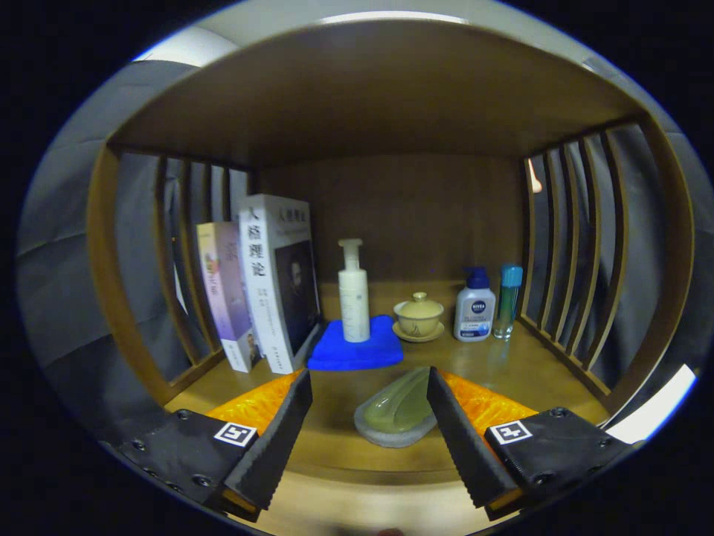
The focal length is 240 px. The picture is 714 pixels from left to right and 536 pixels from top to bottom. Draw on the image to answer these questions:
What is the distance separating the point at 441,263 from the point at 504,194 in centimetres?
19.4

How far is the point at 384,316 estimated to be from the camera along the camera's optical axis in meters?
0.446

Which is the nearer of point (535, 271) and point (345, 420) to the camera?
point (345, 420)

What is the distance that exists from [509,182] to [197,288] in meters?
0.556

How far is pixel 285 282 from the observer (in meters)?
0.308

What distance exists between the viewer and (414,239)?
1.374 feet

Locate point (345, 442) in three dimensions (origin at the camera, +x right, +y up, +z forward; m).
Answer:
(-0.015, -0.190, 0.175)

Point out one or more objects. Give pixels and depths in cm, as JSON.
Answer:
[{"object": "folded blue cloth", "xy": [356, 351], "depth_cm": 31.6}, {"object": "slatted side wall", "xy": [576, 253], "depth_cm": 22.4}, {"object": "wooden shelf", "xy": [523, 372], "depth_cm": 23.9}, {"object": "wooden back panel", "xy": [397, 216], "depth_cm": 41.6}, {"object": "small yellow lidded cup", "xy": [419, 314], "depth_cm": 34.6}, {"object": "white pump bottle", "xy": [353, 294], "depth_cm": 34.7}]

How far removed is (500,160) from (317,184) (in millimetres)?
350

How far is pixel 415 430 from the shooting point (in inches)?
6.51

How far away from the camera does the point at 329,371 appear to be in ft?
0.994

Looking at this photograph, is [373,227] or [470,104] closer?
[470,104]

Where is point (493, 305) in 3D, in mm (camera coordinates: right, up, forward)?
(209, -65, 329)

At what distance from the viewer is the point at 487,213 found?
0.383 m

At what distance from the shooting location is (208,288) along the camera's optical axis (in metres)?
0.271

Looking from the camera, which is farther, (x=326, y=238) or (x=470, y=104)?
(x=326, y=238)

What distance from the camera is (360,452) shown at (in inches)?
6.31

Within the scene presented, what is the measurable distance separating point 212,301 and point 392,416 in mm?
260
